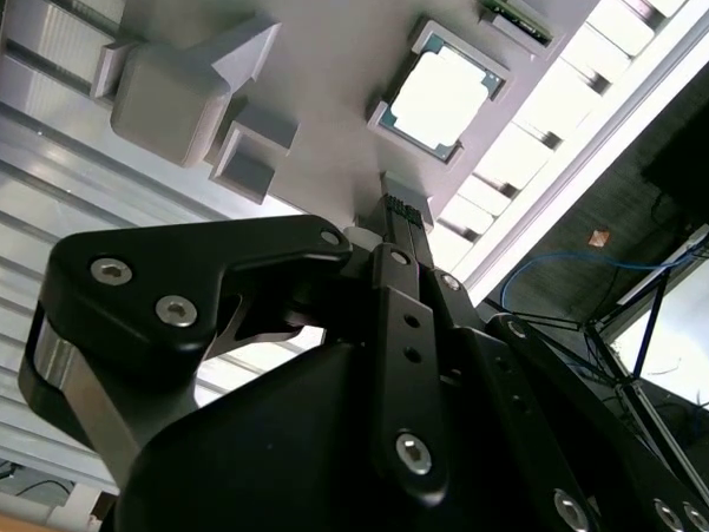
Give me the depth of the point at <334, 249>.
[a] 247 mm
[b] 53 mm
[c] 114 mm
[c] 114 mm
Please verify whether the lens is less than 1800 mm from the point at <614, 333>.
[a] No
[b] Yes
[b] Yes
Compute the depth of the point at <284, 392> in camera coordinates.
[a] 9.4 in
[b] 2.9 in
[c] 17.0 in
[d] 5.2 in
[b] 2.9 in
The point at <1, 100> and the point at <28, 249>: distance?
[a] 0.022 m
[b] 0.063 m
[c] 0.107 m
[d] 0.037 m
[c] 0.107 m
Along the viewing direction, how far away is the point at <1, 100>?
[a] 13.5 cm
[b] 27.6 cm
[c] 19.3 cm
[b] 27.6 cm
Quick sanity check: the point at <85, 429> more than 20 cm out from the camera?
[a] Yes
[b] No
[b] No
